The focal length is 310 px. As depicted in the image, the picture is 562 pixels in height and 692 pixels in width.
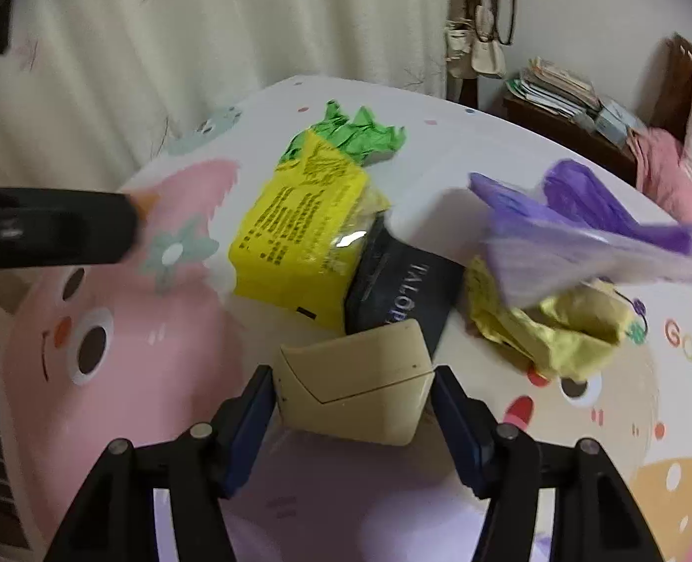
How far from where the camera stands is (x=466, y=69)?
0.683 meters

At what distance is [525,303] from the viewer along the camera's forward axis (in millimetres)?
95

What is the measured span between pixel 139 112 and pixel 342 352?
1.309 ft

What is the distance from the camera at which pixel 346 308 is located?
0.408 ft

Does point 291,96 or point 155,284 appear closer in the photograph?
point 155,284

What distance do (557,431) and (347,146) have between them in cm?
20.8

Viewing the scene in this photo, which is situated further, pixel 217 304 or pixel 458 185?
pixel 458 185

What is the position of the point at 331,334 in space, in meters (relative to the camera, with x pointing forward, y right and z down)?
(0.153, -0.008, 0.027)

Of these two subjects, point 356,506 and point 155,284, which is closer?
point 356,506

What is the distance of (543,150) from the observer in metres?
0.223

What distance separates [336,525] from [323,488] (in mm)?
19

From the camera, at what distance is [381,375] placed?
0.102 meters

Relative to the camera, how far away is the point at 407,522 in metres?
0.097

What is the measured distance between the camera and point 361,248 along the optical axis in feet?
0.435

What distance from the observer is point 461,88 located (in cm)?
89.5

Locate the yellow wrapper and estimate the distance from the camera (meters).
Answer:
[297, 233], 0.127 meters

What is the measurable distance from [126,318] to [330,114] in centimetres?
22.0

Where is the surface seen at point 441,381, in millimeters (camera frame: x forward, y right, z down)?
(99, 33, 35)
